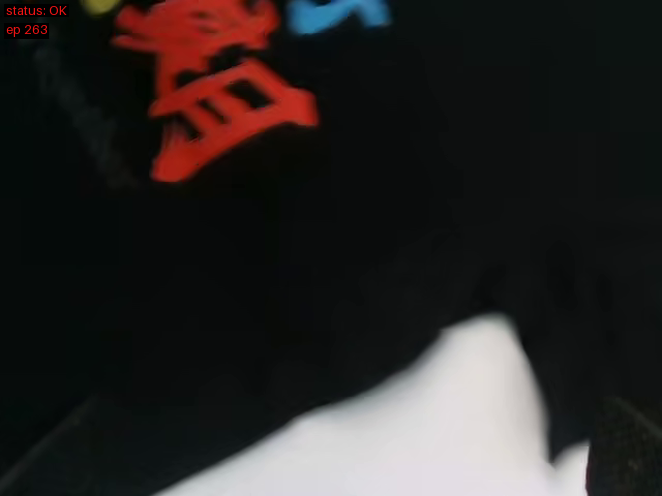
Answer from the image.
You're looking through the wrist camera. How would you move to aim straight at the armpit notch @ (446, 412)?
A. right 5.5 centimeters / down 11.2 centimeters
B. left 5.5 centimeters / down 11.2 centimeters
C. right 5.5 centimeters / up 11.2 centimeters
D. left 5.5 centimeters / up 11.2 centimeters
A
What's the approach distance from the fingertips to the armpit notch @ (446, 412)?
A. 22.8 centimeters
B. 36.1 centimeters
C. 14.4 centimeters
C
